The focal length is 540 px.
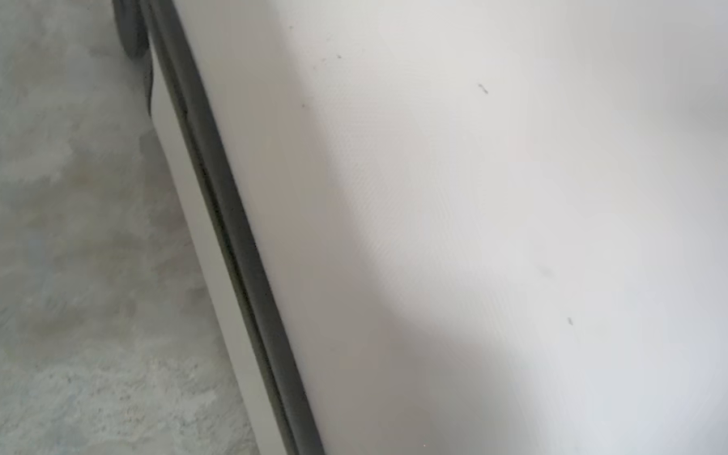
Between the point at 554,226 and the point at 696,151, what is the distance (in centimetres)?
7.2

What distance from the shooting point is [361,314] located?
0.411 feet

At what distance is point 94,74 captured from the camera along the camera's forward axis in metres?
0.332

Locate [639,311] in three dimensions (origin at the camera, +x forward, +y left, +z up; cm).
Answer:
(13.1, -7.0, -2.0)

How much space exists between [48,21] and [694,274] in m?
0.355

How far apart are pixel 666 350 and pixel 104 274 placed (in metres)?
0.266

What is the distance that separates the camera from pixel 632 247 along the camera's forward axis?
137mm

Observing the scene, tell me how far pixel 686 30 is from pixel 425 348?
6.13 inches

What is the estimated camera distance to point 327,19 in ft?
0.420

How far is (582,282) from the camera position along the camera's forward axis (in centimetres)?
12.8

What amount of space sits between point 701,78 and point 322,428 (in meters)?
0.165

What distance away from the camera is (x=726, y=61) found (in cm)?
18.7

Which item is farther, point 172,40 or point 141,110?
point 141,110

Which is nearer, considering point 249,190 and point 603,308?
point 603,308

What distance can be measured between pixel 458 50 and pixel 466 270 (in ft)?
0.184

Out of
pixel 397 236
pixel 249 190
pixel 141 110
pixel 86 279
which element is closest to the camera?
pixel 397 236

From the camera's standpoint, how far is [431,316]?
0.117 m

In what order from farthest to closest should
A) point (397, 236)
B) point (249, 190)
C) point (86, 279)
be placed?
point (86, 279) → point (249, 190) → point (397, 236)

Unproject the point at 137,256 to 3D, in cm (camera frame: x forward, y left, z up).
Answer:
(30.9, 11.6, -1.2)

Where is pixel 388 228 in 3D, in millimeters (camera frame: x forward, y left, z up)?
(119, -6, 0)

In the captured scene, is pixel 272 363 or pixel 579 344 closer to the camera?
pixel 579 344

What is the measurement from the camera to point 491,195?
0.127m

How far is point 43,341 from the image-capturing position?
28.3 centimetres
